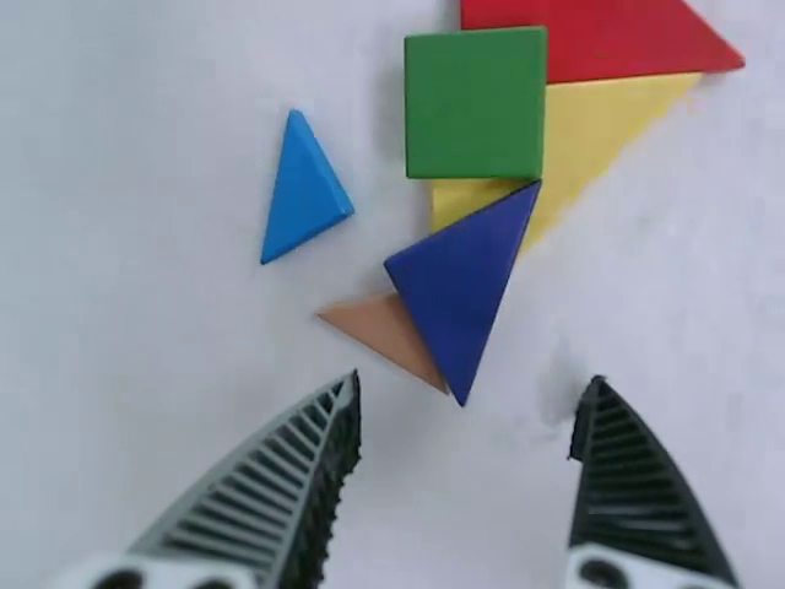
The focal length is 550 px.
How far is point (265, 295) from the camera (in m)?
0.184
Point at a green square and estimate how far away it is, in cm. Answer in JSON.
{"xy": [477, 103], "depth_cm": 13.7}
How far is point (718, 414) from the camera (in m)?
0.157
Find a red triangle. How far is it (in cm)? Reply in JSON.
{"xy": [595, 37], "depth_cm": 13.7}
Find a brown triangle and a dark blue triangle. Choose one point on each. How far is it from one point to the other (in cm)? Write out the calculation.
Brown triangle: at (369, 329), depth ≈ 17.1 cm
Dark blue triangle: at (466, 276), depth ≈ 15.2 cm
Difference across the image ≈ 3.2 cm
Depth difference = 17.1 - 15.2 = 1.9 cm
Distance = sqrt(difference across the image^2 + depth difference^2) = sqrt(3.2^2 + 1.9^2) = 3.7 cm
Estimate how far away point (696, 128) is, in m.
0.142
